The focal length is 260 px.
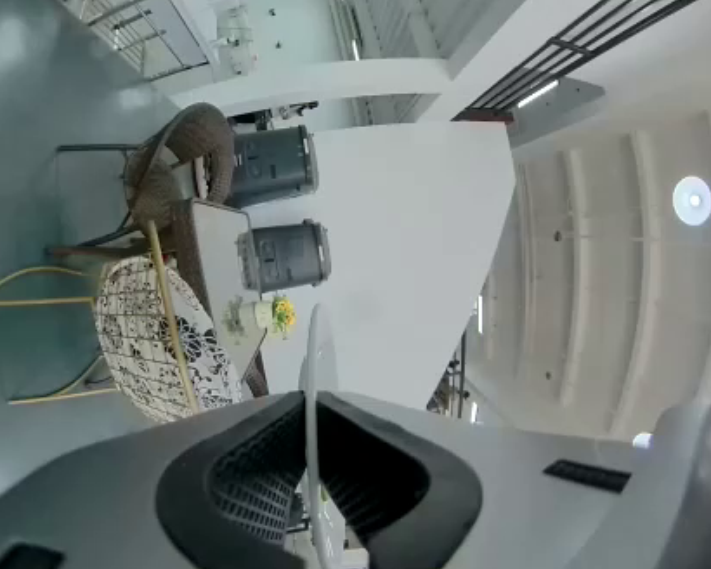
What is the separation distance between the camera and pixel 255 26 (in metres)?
3.626

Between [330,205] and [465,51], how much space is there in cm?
186.7

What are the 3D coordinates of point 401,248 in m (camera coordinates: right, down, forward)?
(0.516, -0.392, 2.922)

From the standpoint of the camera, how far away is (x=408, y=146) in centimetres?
270.0

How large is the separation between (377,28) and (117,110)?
3.771 m

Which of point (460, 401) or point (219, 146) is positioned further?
point (460, 401)

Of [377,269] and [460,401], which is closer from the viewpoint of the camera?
[377,269]

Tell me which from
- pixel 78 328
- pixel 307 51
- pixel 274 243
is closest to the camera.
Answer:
pixel 78 328

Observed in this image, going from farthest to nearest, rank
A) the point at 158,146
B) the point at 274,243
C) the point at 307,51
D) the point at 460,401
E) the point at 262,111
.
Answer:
1. the point at 460,401
2. the point at 307,51
3. the point at 262,111
4. the point at 274,243
5. the point at 158,146

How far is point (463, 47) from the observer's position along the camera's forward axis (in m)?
1.494

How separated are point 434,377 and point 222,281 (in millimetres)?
3270

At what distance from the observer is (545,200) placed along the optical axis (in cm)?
505.5

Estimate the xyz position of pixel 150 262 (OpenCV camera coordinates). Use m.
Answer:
(-0.335, -0.032, 0.347)

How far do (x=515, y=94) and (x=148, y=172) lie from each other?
137.99 inches

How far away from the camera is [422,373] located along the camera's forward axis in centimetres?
333.8

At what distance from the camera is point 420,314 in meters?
3.134

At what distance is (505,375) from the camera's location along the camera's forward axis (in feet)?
22.743

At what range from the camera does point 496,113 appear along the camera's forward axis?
2.777 meters

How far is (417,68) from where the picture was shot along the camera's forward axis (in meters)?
1.718

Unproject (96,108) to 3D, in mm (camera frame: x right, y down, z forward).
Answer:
(-1221, -860, 716)

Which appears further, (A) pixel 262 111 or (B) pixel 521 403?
(B) pixel 521 403

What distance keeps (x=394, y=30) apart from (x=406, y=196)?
2.244m

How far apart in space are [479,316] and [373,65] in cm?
739.9
